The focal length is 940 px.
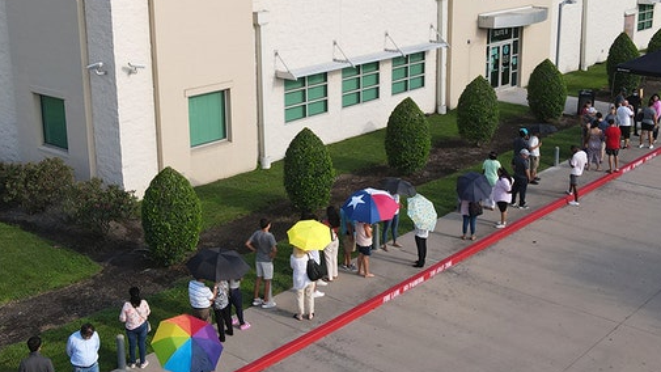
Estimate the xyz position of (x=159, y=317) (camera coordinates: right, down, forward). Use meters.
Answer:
(-2.96, 2.27, 16.22)

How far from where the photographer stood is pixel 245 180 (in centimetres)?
2426

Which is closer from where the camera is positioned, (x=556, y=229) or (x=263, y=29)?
(x=556, y=229)

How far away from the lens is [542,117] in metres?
30.2

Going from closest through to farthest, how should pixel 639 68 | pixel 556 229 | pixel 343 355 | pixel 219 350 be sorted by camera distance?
pixel 219 350 → pixel 343 355 → pixel 556 229 → pixel 639 68

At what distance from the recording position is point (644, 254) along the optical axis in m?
19.2

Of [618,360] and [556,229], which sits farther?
[556,229]

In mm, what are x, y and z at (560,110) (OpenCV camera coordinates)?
(7272, -2364, 29963)

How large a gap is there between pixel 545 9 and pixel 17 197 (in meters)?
21.1

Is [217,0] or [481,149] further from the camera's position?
[481,149]

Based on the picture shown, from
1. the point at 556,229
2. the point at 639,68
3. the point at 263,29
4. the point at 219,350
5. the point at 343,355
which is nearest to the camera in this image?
the point at 219,350

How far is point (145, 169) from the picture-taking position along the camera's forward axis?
22.4 meters

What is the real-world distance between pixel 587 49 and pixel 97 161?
24661mm

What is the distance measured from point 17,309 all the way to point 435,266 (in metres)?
7.81

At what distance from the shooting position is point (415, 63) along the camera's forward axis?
3049 cm

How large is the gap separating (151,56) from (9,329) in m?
8.10

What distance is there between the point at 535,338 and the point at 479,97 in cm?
1233

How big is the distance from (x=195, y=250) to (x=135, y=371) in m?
5.06

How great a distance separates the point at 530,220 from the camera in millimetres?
21158

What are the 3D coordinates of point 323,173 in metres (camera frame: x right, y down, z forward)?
(-0.14, -0.27, 20.83)

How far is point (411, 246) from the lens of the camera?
1948cm

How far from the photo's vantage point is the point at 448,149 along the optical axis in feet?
89.7

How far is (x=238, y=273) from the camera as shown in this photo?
14.8 meters
